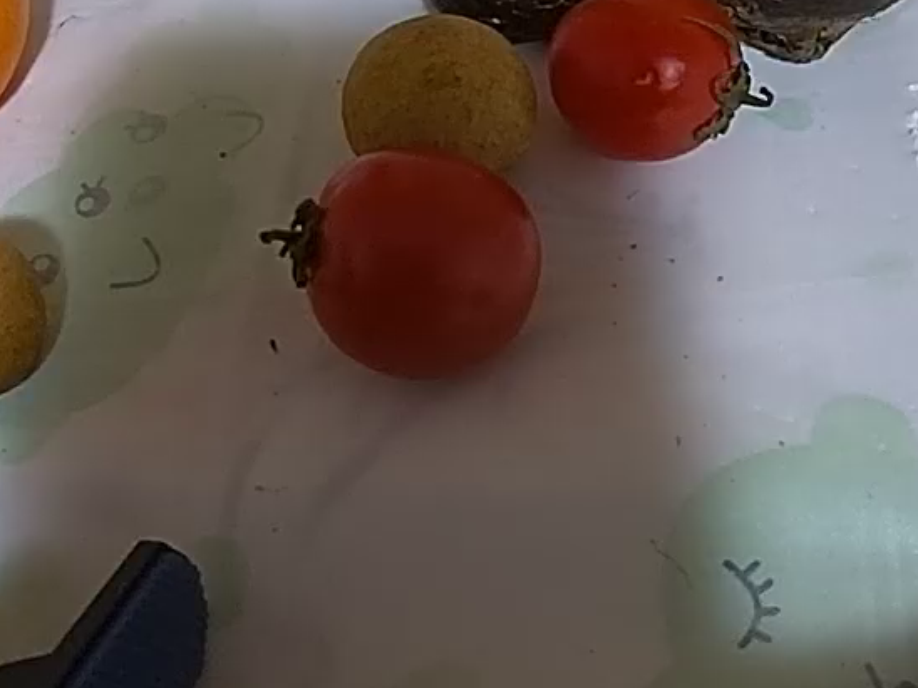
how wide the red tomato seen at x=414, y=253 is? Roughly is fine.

~1 inch

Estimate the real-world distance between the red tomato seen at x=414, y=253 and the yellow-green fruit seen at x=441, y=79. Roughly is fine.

~1 inch

